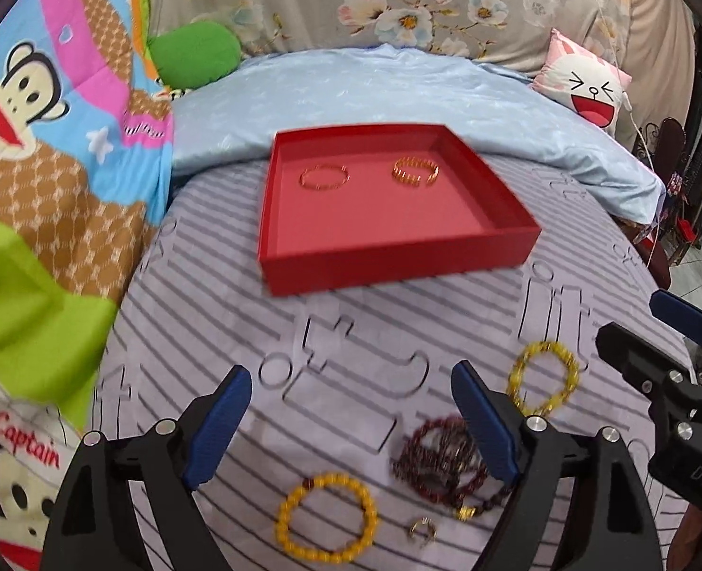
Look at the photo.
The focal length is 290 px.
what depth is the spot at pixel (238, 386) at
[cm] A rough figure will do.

approximately 10 cm

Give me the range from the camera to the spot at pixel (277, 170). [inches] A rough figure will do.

approximately 13 in

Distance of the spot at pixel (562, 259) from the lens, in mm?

approximately 263 mm

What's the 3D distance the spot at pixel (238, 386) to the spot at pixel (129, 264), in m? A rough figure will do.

approximately 0.28 m

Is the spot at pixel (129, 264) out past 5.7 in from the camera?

yep

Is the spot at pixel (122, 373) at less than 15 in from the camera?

yep

